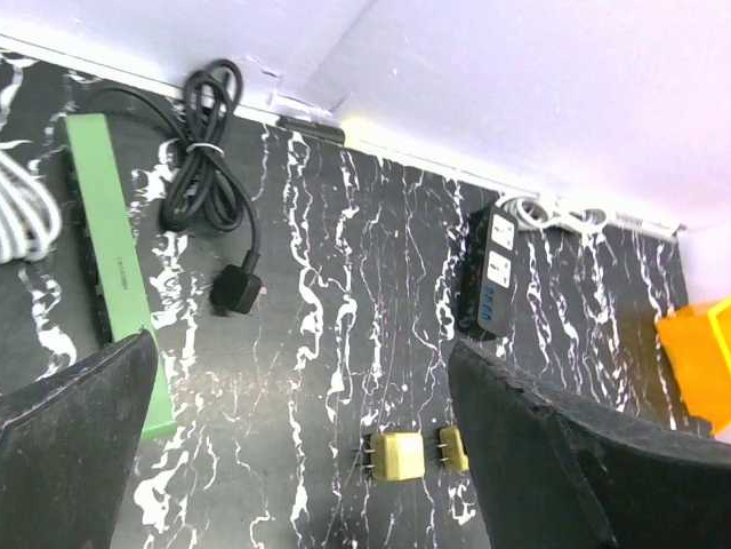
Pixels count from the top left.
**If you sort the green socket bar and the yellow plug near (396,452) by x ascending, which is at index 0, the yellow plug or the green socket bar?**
the green socket bar

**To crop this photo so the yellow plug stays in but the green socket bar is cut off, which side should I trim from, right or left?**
left

